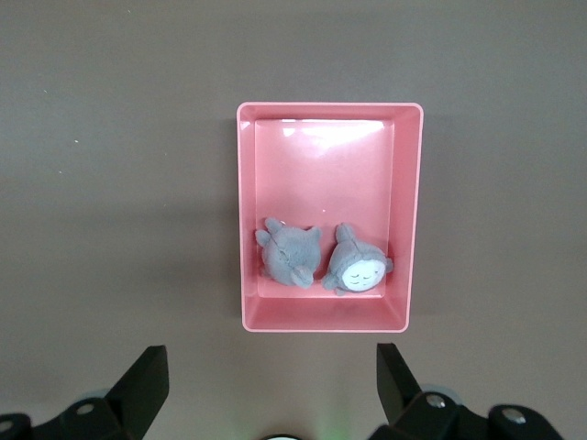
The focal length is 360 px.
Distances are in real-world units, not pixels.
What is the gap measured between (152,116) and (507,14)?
21.93 inches

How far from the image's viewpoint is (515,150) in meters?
0.558

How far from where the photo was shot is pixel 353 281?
0.533 metres

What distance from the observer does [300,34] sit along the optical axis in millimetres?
528

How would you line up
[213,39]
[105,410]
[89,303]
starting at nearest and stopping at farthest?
[105,410] → [213,39] → [89,303]

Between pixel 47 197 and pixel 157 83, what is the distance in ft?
0.867

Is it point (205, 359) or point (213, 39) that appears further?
point (205, 359)

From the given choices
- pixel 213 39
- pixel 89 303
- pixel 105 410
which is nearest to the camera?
pixel 105 410

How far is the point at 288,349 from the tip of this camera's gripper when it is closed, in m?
0.496

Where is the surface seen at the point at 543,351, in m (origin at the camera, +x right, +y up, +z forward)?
(0.442, -0.232, 0.627)

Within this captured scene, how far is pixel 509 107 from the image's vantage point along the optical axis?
1.789 feet

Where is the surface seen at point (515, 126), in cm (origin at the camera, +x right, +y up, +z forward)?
(34.5, 14.8, 55.1)

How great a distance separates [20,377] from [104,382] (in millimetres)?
153

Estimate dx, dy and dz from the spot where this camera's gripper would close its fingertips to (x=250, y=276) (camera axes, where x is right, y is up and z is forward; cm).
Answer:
(-5.9, -2.6, 39.1)

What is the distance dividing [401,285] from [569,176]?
0.329 metres

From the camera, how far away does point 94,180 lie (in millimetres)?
574

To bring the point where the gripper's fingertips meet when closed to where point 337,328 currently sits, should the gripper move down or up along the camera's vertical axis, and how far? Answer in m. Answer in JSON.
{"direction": "down", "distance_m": 0.097}

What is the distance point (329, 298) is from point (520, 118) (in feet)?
1.371

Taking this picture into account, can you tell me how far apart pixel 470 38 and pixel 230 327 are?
60.3 centimetres

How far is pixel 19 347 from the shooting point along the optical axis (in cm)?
63.4

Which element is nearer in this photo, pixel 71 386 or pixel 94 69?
pixel 94 69

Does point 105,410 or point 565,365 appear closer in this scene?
point 105,410

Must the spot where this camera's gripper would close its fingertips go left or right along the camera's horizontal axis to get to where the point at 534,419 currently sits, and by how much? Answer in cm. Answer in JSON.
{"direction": "right", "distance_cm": 7.4}

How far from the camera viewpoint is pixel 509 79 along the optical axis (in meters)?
0.537

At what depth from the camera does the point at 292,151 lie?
1.848 ft

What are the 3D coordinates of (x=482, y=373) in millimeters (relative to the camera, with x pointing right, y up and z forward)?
(339, -276, 637)

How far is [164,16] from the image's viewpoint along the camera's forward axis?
0.525 meters
